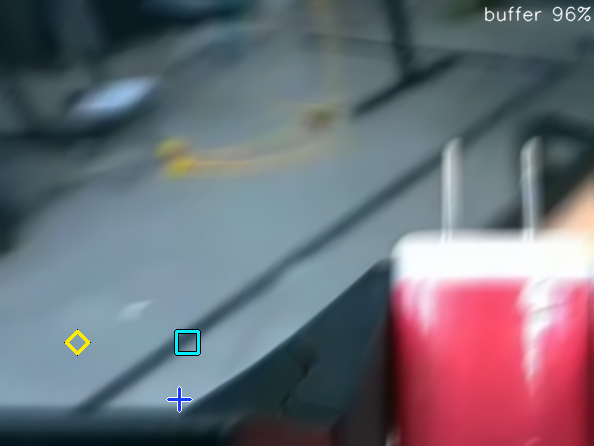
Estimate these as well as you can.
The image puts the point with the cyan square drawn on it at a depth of 1.8 m.
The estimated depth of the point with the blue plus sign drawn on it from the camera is 1.7 m.
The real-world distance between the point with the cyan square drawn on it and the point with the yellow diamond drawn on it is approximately 0.4 m.
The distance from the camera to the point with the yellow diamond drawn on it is 2.0 m.
